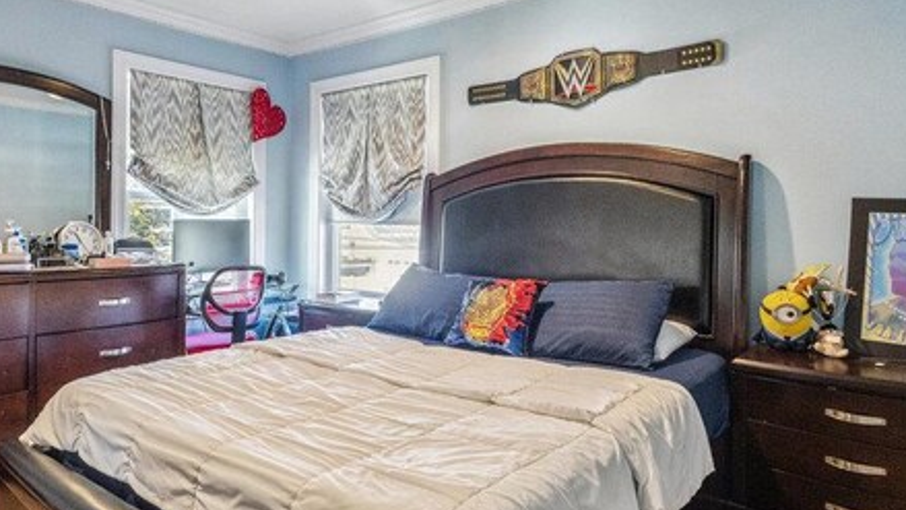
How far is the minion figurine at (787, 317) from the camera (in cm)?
253.5
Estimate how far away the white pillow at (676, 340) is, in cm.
267.5
